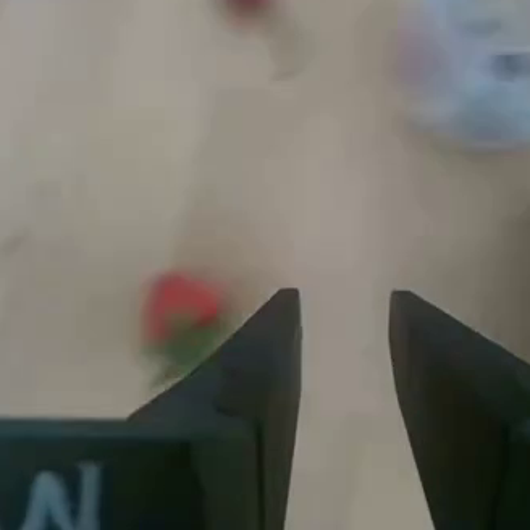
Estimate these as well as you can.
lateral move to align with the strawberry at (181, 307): Left: 5.7 cm.
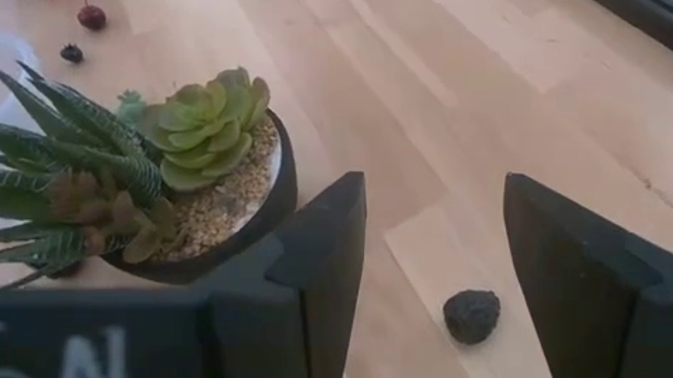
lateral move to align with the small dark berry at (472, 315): Right: 2.4 cm.
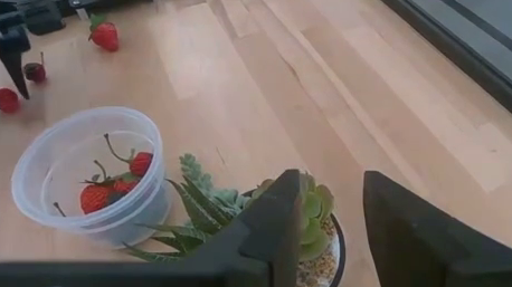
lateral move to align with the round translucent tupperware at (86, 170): Left: 20.3 cm.
